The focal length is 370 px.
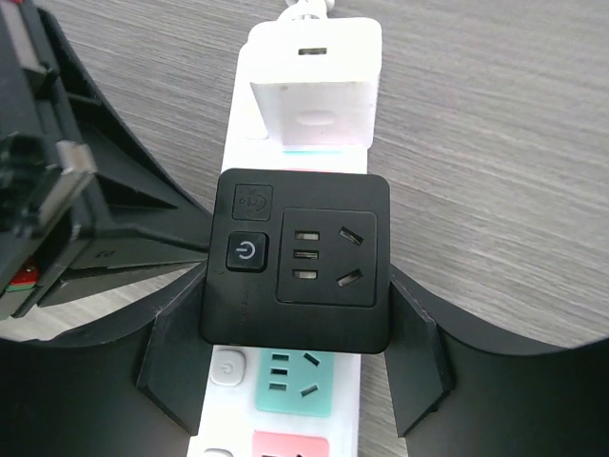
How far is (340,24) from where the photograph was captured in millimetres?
141

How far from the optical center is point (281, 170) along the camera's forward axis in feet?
0.42

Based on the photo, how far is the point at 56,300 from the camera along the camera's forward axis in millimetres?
128

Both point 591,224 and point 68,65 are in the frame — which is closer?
point 68,65

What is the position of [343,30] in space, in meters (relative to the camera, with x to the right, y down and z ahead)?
(0.014, -0.075, 0.140)

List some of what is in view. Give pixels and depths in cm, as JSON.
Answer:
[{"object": "white charger", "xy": [309, 100], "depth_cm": 14.9}, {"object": "black plug", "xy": [295, 262], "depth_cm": 11.8}]

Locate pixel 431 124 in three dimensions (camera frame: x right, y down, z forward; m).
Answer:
(0.077, -0.063, 0.227)

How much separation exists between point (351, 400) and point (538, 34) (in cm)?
25.0

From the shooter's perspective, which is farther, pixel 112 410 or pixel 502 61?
pixel 502 61

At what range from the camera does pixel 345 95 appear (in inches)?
5.67

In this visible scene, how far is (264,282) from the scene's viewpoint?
0.381ft

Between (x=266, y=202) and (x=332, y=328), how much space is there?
1.80 inches

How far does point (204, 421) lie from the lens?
0.16 meters

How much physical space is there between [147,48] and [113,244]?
0.21 metres

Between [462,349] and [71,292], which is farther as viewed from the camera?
[71,292]

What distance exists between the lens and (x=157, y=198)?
0.475 feet

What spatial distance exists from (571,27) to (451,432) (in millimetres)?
274

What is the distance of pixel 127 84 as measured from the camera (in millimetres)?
262
